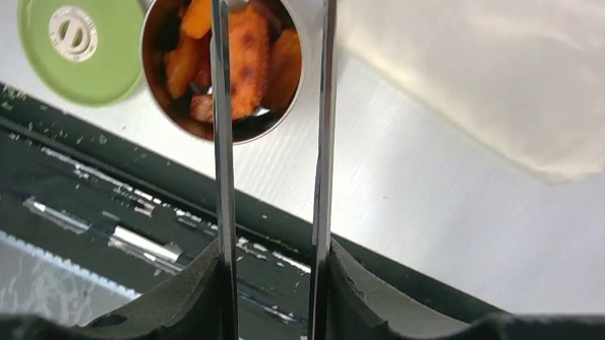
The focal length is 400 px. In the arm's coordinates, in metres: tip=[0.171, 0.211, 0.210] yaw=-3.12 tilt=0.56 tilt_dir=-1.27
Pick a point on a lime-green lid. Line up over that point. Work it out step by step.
Lime-green lid: pixel (81, 15)
Where the gripper would land: (316, 135)
Offset right in the picture ≈ -0.193 m
Offset up in the picture ≈ 0.094 m
Picture right, in the arm's axes = (cos(yaw), sin(yaw)) = (cos(-3.12), sin(-3.12)) = (-1.000, -0.022)
Picture up, in the arm's axes = (-sin(yaw), cos(yaw)) = (0.022, -1.000)
Move = offset right * picture right + offset up * picture up = -0.193 * (-1.000, -0.022) + 0.094 * (0.022, -1.000) = (0.195, -0.090) m
Goal = tip + move = (0.171, 0.211) + (0.195, -0.090) = (0.366, 0.121) m
Distance to move = sqrt(0.195^2 + (-0.090)^2) = 0.215 m
Lined up before moving (within 0.02 m)? 0.215 >= 0.02, so no
